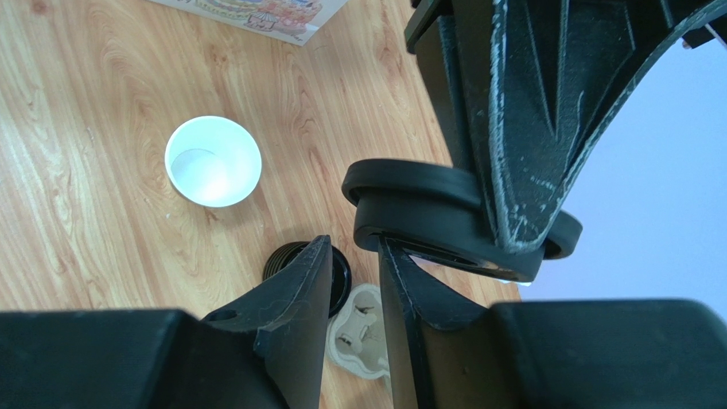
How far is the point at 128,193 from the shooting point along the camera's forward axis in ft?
1.265

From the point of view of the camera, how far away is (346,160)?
1.777ft

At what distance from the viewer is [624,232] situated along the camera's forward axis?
0.551m

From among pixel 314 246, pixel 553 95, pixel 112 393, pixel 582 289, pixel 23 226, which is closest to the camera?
pixel 112 393

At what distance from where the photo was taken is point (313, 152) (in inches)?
20.18

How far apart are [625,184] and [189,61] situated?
608mm

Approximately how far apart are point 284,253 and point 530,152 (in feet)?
1.133

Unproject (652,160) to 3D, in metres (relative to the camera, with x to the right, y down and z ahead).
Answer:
(0.389, -0.059, 0.498)

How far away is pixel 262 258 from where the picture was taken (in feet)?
1.505

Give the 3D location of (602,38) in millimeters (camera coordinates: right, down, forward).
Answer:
(73, -51, 113)

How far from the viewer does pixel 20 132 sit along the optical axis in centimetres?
34.1

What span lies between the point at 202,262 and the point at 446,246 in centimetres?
37.8

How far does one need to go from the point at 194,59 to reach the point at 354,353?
16.18 inches

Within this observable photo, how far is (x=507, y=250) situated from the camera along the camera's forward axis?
10.3 centimetres

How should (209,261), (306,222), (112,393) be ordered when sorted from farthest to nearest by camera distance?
(306,222) > (209,261) > (112,393)

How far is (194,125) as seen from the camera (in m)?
0.353

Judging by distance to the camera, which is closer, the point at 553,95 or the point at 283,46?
the point at 553,95

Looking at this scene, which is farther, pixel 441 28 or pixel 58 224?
pixel 58 224

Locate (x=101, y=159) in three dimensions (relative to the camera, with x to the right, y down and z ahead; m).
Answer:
(-0.271, -0.046, 0.375)

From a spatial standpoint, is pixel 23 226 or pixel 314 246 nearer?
pixel 314 246

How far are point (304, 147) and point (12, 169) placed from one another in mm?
302

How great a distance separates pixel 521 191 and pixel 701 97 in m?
0.512

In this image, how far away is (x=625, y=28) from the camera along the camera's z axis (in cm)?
11.6
